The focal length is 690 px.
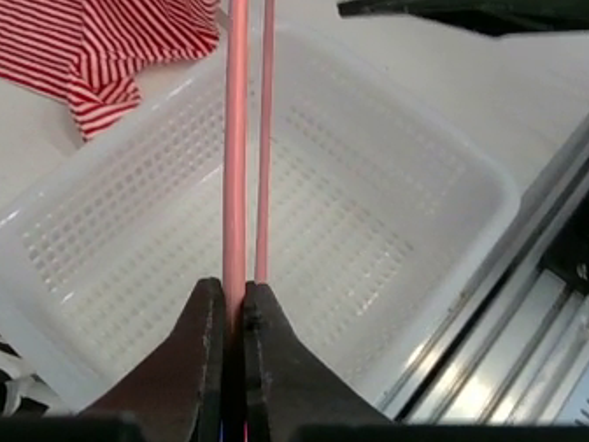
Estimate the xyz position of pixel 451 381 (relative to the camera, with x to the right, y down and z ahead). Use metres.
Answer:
(0.125, 0.128, 0.558)

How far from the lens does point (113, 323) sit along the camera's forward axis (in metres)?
0.53

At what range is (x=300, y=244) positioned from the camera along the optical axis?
596 mm

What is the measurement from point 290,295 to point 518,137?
11.81 inches

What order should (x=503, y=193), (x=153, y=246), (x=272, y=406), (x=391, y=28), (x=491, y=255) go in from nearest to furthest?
1. (x=272, y=406)
2. (x=503, y=193)
3. (x=153, y=246)
4. (x=491, y=255)
5. (x=391, y=28)

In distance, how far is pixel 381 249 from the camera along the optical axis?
608 mm

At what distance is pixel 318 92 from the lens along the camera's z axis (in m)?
0.61

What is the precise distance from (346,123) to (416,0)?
1.327 ft

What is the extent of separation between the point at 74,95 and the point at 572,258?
465 millimetres

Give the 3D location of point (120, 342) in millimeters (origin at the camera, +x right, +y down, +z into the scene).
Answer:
(-135, 94, 524)

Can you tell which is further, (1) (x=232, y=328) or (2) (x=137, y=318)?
(2) (x=137, y=318)

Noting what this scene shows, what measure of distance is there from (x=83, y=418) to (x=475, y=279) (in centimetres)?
60.3

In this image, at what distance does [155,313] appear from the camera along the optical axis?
0.54 metres

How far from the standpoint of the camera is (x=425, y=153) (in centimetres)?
57.0

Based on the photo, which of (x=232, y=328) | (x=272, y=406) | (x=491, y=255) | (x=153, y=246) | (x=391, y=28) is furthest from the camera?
(x=391, y=28)

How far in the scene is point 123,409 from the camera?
3.05 inches

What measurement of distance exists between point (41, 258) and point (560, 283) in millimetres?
442

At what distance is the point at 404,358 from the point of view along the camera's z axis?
1.472 ft

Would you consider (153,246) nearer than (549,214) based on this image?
Yes

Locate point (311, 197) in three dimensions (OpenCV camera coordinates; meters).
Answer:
(0.014, -0.022, 0.622)

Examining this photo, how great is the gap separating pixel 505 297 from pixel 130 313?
0.32 m

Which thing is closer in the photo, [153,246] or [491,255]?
[153,246]

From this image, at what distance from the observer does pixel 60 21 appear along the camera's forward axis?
66.7 centimetres
